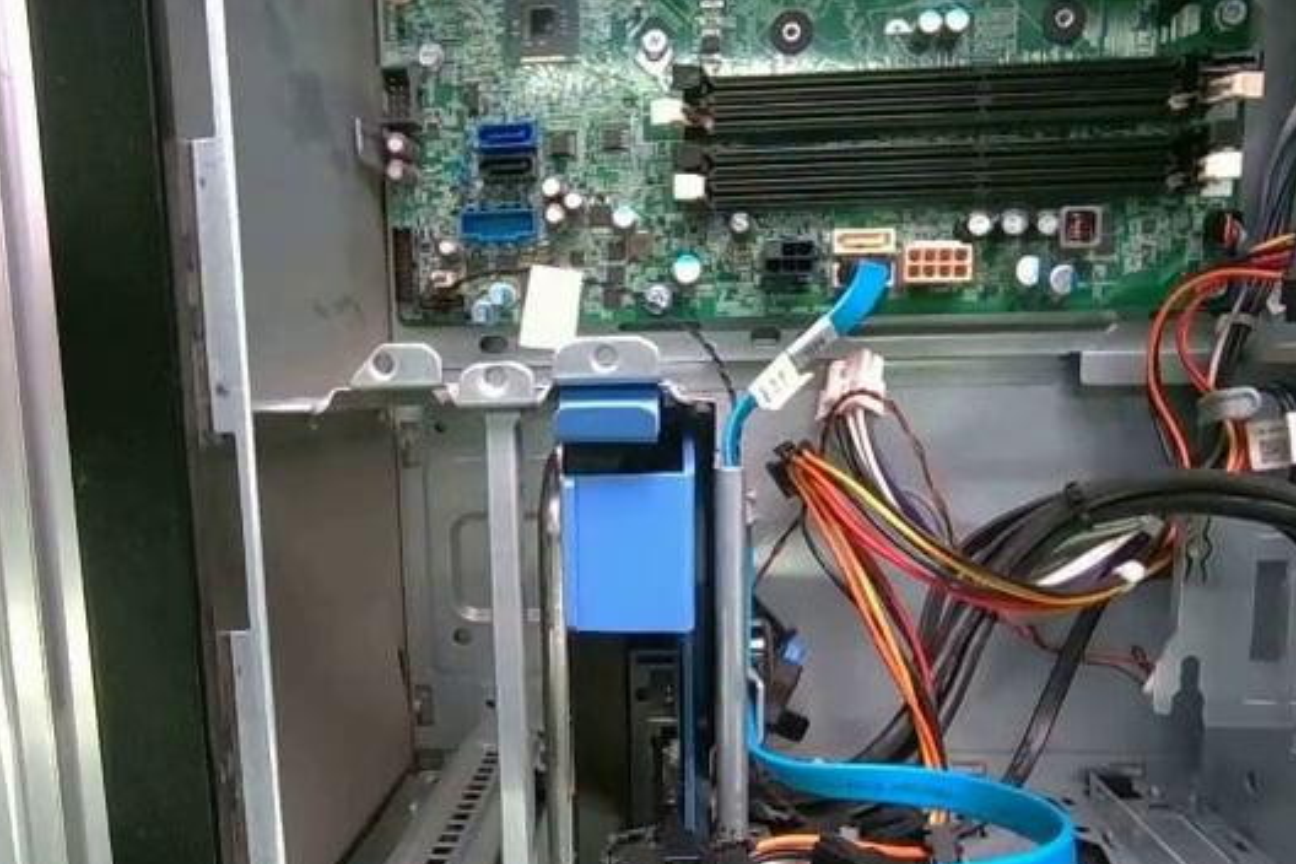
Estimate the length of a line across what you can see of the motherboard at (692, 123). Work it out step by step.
True span ≈ 23.4 cm
Opposite edges: (384, 123), (1240, 123)
Span in the image = 1240 - 384 = 856 px
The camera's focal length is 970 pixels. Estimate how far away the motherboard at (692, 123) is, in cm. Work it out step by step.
Depth = focal length × true span / span in the image = 970 × 23.4 / 856 = 26.5 cm
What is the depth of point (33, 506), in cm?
33.9
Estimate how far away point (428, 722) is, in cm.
33.0
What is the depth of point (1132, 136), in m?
0.27
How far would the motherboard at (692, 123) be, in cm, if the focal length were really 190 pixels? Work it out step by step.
Depth = focal length × true span / span in the image = 190 × 23.4 / 856 = 5.2 cm
